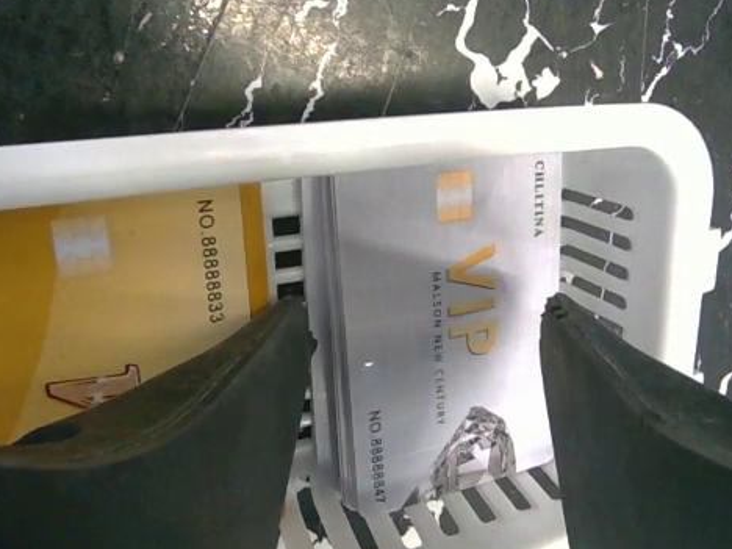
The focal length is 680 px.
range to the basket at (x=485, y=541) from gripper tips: 58 mm
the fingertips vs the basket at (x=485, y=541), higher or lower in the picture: higher
